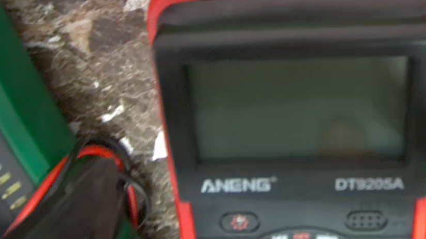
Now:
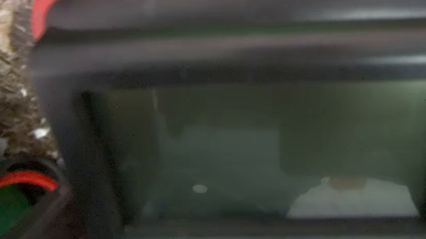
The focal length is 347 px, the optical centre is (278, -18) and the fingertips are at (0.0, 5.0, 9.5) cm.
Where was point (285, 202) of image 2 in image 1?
[308, 146]
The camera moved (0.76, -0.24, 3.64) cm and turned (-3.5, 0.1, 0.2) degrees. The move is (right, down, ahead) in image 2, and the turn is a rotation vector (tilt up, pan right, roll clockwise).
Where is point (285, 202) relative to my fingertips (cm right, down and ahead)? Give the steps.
In image 1: (308, 146)
Lens distortion: small
Corrected for the turn = (308, 146) rotated by (3.5, -0.1, -0.2) degrees = (307, 121)
Disparity in y = 121 - 202 = -81 px
Pixels from centre = 121 - (-18) = 139 px
Depth = (focal length * move down - pixels from centre * move ahead) / disparity = (347 * (-0.24) - 139 * 3.64) / (-81) = (-83.28 - 505.96) / (-81) = -589.24 / (-81) = 7.3 cm
Right of the camera ≈ 0.2 cm
Down from the camera ≈ 4.3 cm
Offset = (right, down, depth) - fingertips = (0.2, 4.3, 7.3) - (0.0, 5.0, 9.5) = (0.2, -0.7, -2.2) cm
If I closed now, would that point be between the fingertips? maybe
